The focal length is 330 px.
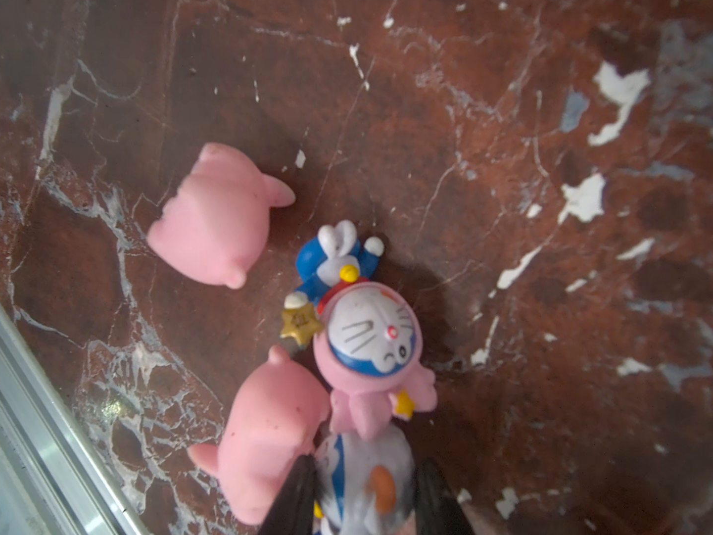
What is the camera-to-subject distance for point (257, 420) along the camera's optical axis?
9.5 centimetres

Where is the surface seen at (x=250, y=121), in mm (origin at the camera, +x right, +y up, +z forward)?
(-38, 48, 121)

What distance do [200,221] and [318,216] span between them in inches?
1.52

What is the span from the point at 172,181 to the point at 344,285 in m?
0.09

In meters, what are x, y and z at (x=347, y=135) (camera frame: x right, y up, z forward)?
(-0.003, 0.039, 0.107)

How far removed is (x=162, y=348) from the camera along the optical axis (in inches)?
5.79

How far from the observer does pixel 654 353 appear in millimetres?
79

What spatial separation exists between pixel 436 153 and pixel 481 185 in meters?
0.01

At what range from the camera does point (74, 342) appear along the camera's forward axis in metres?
0.17

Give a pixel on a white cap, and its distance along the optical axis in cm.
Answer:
(368, 482), 7.8 cm

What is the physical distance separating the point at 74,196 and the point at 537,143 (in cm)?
19.7

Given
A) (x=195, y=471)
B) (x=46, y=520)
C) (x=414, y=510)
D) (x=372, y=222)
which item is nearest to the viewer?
(x=414, y=510)

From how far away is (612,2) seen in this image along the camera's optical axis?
7.9 centimetres

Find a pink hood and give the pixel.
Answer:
(371, 340)

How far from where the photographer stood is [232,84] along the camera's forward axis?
0.12 meters

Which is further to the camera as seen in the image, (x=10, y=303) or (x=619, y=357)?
(x=10, y=303)

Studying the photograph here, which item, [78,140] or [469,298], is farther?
[78,140]

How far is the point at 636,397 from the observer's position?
8.1 centimetres

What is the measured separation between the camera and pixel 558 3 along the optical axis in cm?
8.3
